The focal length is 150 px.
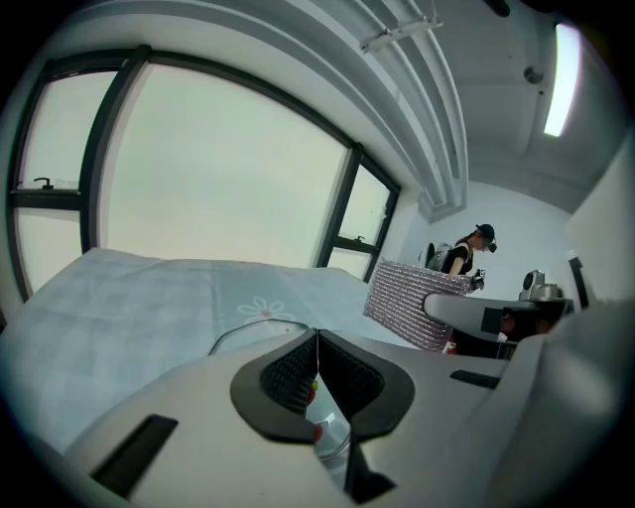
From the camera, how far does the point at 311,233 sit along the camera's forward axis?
1.230 metres

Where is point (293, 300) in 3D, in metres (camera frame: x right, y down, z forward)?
(-0.082, 0.153, 0.507)

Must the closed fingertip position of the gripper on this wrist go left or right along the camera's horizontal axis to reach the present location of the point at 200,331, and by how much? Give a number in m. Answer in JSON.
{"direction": "left", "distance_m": 0.256}

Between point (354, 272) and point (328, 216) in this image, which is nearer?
point (328, 216)

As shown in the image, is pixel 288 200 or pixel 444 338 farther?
pixel 288 200

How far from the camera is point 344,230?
4.614 ft

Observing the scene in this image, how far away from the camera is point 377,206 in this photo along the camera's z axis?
1.582 metres

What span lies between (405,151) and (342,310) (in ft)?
4.834

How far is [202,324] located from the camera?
0.894ft

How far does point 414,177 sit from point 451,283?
1712 millimetres

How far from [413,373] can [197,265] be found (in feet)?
2.237

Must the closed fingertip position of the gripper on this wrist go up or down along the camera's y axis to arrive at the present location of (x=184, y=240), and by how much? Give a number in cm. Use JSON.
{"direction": "up", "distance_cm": 14.8}

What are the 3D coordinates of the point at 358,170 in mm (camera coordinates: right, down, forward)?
(386, -798, 1238)

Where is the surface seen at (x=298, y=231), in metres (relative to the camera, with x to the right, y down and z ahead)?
(-0.146, -0.196, 1.156)

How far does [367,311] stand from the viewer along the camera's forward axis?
186mm

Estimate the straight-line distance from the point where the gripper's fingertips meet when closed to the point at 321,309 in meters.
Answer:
0.416

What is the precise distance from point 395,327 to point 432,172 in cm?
202.3

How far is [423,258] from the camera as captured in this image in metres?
1.871

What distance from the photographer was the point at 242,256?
965mm

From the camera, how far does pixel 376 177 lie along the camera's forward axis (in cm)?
138.6

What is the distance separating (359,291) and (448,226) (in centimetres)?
228.2

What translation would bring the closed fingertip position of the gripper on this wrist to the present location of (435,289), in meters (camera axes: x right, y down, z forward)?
(0.114, -0.020, 0.019)

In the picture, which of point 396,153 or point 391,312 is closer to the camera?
point 391,312

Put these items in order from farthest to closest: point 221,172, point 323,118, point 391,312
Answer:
point 323,118, point 221,172, point 391,312

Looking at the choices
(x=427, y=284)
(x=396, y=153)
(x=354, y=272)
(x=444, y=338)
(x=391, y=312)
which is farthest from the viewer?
(x=354, y=272)

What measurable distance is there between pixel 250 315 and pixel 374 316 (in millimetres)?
325

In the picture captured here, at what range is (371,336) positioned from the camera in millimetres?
415
